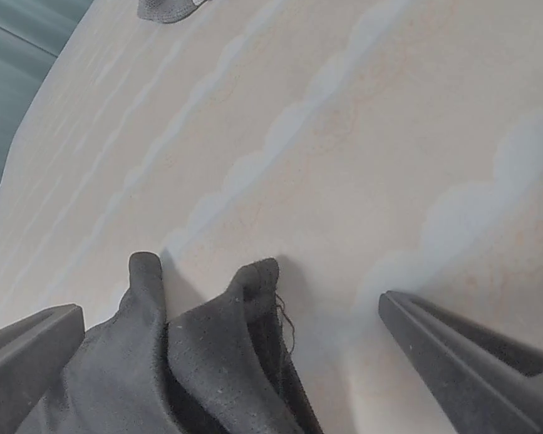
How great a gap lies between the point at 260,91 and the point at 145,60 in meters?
0.187

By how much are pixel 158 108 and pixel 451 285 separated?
0.714 ft

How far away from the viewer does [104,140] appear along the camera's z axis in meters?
0.288

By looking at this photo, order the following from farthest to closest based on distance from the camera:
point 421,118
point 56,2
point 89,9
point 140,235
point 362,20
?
point 56,2 → point 89,9 → point 140,235 → point 362,20 → point 421,118

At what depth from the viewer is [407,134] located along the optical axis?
0.340 ft

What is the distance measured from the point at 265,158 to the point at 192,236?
0.055 m

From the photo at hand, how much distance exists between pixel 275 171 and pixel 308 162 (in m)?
0.017

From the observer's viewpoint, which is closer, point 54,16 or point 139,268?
point 139,268

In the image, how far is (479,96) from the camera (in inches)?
3.51

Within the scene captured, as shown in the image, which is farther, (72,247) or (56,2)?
(56,2)

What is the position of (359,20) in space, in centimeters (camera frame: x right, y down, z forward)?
(4.1, -8.3, 12.4)

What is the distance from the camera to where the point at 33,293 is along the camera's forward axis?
12.85 inches

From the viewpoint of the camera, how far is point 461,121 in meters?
0.092

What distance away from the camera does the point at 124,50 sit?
339 millimetres

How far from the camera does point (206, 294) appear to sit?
0.145m

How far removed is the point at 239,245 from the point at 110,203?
148mm

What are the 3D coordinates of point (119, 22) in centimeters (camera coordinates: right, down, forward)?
(-24.0, -30.6, 41.8)

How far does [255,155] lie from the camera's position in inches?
5.81

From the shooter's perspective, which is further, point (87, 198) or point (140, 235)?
point (87, 198)

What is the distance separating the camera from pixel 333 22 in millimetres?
134

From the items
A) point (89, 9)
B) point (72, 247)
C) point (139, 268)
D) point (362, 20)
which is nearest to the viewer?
point (362, 20)

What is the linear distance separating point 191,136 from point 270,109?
2.34 inches

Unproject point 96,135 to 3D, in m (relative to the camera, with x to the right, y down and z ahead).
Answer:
(-0.189, -0.083, 0.311)
